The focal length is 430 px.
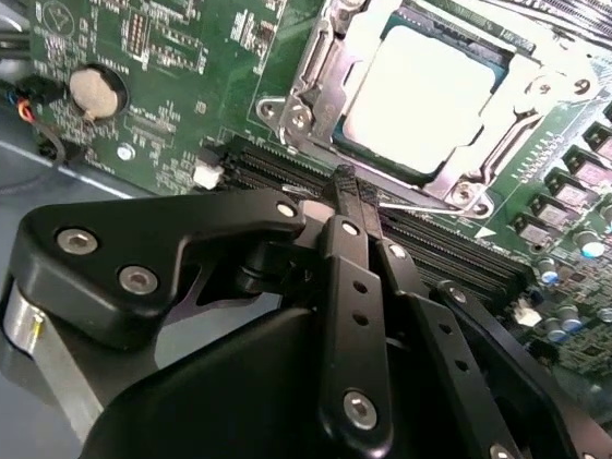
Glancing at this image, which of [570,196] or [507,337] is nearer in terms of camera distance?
[507,337]

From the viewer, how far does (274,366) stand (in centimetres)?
7.2

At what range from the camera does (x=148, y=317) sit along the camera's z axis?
68mm

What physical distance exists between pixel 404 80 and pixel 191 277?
97 mm

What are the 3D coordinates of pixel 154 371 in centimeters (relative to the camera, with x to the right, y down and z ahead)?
(-2.5, 2.3, 7.1)

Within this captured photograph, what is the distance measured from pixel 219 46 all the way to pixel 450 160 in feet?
0.307

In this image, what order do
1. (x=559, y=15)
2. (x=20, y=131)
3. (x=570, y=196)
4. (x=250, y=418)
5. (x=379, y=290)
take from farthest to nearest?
(x=20, y=131) → (x=570, y=196) → (x=559, y=15) → (x=379, y=290) → (x=250, y=418)

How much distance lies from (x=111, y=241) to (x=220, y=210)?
0.028 meters

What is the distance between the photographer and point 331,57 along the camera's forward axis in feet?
0.477

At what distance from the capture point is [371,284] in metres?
0.095

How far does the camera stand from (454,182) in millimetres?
163

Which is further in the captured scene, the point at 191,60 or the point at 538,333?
the point at 538,333

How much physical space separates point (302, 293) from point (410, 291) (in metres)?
0.026

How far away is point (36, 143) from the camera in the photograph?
0.195m

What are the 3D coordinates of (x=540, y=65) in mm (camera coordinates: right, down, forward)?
(75, -52, 135)

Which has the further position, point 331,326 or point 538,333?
point 538,333

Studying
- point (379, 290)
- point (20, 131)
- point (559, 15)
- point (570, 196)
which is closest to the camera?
point (379, 290)

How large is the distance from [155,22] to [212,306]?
0.366ft

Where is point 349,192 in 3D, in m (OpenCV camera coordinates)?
(0.015, -0.012, 0.145)

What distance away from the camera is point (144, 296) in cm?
6.9

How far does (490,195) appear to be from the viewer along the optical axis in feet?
0.565

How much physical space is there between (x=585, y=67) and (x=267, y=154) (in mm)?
115

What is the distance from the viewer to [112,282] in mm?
68
